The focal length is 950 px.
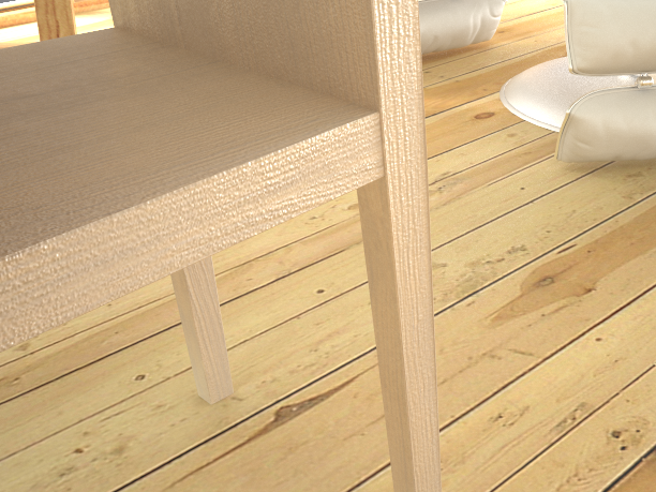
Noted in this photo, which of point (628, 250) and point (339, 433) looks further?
point (628, 250)

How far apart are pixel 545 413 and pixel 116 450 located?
460 millimetres

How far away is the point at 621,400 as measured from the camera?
1067mm

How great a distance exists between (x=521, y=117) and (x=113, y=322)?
986mm

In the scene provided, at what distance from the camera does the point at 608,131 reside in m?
1.56

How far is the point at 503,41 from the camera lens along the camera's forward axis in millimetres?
2402

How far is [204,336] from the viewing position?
104cm

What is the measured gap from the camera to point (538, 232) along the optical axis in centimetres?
144

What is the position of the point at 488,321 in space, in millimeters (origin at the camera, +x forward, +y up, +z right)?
(1221, -95, 205)

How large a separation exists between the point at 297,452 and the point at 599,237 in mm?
638

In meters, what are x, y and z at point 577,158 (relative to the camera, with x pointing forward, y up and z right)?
(1.62, 0.15, 0.43)

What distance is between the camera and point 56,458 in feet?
3.34

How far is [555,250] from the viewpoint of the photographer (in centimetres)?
138

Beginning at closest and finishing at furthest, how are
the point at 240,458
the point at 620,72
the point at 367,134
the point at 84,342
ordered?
1. the point at 367,134
2. the point at 240,458
3. the point at 84,342
4. the point at 620,72

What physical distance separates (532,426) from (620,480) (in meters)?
0.11

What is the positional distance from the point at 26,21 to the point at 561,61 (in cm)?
119

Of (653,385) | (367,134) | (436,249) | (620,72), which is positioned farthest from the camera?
(620,72)

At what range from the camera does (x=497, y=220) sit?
1.48 metres

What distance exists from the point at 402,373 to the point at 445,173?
93 cm

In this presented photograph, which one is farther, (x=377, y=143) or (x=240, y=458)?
(x=240, y=458)

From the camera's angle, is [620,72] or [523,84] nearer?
[620,72]

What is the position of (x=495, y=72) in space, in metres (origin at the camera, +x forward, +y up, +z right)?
(2.17, 0.40, 0.39)

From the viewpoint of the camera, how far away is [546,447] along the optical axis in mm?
1003
